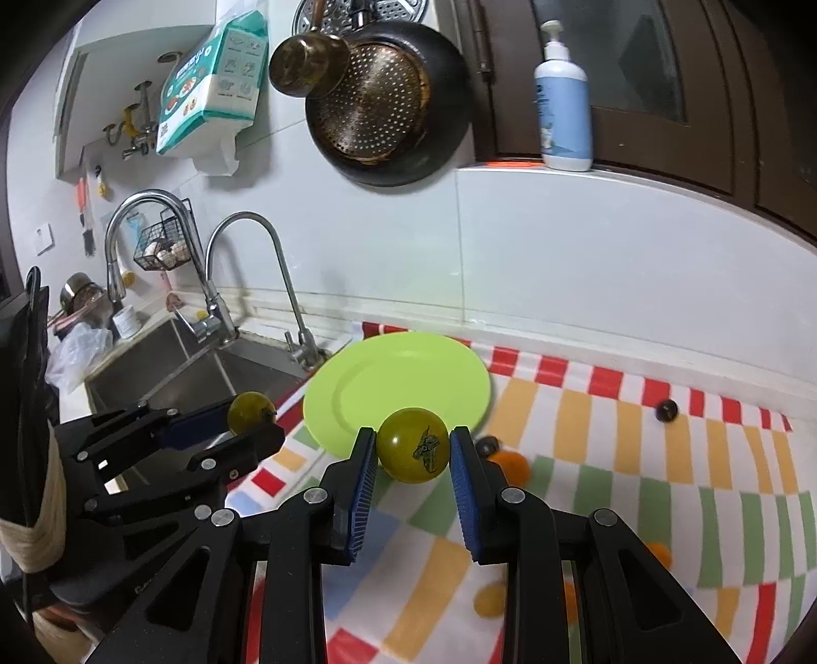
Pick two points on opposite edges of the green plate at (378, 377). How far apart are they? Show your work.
True size ~ 22.1 cm
Edge pixels: (304, 410), (486, 368)
Apparent size = sqrt((486 - 304)**2 + (410 - 368)**2) = 187 px
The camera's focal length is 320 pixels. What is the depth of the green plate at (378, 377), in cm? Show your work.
Distance = focal length * true size / apparent size = 320 * 22.1 / 187 = 37.8 cm
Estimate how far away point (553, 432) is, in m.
0.304
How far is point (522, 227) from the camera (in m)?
0.322
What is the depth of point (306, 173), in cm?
39.9
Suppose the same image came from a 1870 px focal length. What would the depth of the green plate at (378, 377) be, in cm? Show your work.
Distance = focal length * true size / apparent size = 1870 * 22.1 / 187 = 221.0 cm
